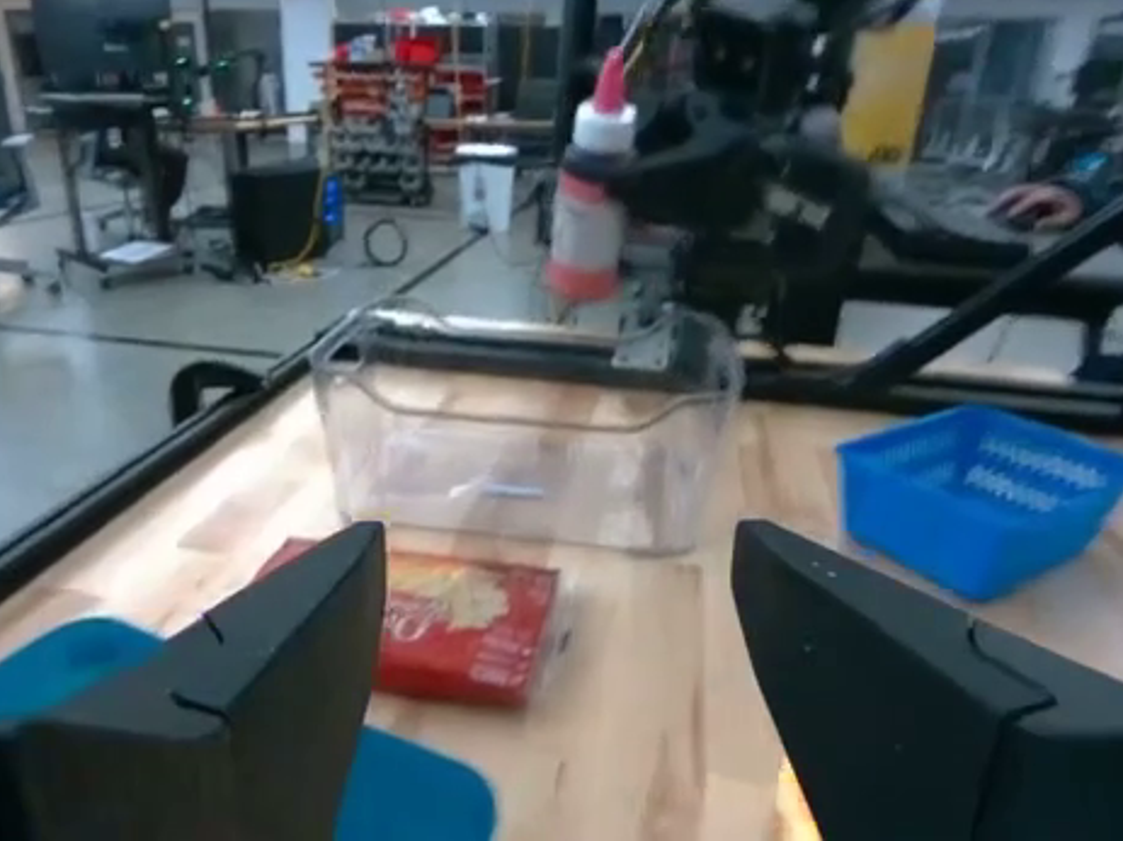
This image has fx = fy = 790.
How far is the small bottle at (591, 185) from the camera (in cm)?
35.3
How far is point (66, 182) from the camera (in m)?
4.171
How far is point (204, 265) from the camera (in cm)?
441.6
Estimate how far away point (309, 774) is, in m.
0.074
